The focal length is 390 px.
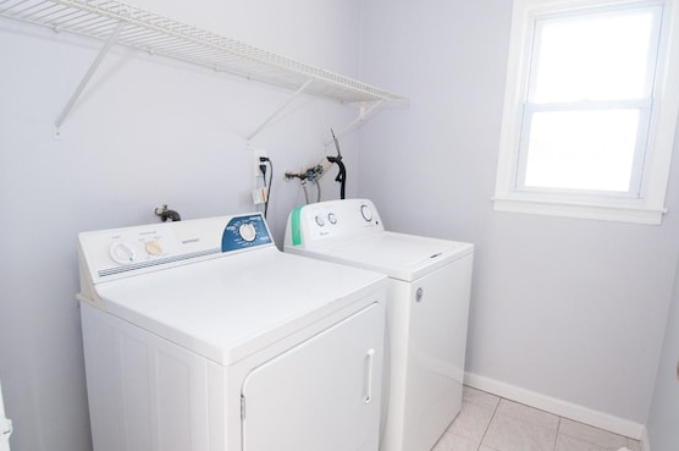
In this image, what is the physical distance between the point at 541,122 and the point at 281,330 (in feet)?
6.30

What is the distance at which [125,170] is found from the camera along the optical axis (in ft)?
4.76

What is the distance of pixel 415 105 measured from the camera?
245cm

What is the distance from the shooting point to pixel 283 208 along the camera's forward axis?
7.20 ft

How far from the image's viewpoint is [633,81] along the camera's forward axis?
1.90m

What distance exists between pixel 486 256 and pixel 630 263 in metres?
0.71

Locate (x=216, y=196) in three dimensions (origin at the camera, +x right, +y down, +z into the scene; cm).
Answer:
(-56, -13, 179)

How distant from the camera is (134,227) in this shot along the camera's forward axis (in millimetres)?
1322

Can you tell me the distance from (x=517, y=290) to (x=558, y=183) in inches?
25.6

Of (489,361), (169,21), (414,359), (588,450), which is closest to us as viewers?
(169,21)

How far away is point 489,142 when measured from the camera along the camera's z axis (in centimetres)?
222

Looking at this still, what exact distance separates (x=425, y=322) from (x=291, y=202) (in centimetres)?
103

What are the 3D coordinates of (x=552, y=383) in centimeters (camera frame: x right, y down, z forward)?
(123, 91, 219)

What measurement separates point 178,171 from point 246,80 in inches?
22.0

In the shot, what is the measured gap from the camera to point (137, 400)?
3.63 ft

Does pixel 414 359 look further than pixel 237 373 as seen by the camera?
Yes

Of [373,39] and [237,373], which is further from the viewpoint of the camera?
[373,39]

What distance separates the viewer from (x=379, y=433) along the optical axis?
1.63 metres

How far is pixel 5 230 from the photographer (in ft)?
3.91

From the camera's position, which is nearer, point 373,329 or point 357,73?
point 373,329

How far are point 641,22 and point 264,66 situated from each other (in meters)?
1.85

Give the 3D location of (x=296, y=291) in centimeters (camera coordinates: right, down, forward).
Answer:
(-13, 21, 122)

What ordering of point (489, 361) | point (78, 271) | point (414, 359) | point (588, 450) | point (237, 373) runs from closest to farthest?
point (237, 373) < point (78, 271) < point (414, 359) < point (588, 450) < point (489, 361)
